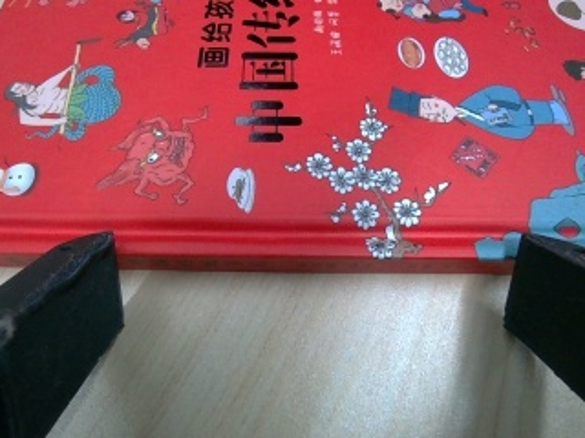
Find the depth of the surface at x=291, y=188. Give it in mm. 93 mm
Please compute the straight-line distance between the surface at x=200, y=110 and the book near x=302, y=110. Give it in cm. 2.6 cm
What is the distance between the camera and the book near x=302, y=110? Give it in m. 0.102 m
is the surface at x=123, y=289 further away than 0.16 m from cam No
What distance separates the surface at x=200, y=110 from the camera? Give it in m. 0.101 m
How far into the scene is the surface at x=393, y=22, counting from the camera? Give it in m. 0.120 m
